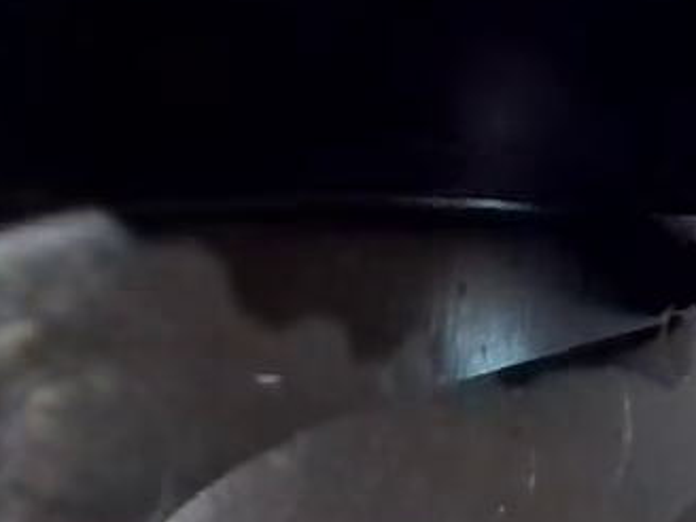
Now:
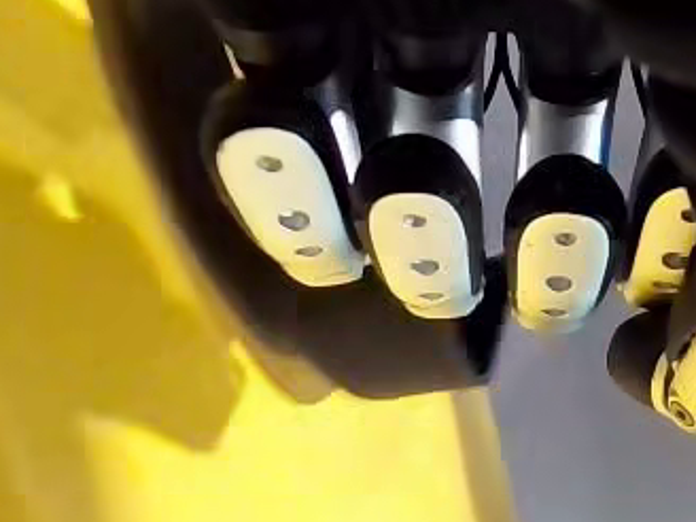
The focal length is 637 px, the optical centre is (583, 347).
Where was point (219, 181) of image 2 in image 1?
moved
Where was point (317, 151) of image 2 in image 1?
moved
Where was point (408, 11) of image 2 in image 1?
moved
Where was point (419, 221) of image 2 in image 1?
moved
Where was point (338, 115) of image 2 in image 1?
moved
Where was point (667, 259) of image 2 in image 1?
moved
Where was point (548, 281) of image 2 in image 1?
moved
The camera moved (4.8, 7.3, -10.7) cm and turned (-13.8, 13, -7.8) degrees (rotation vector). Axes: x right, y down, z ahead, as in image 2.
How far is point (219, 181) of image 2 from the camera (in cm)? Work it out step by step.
In image 1: it moved, so can't triangulate
Depth: about 9.5 cm
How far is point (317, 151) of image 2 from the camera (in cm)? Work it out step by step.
In image 1: it moved, so can't triangulate
Depth: about 9.5 cm
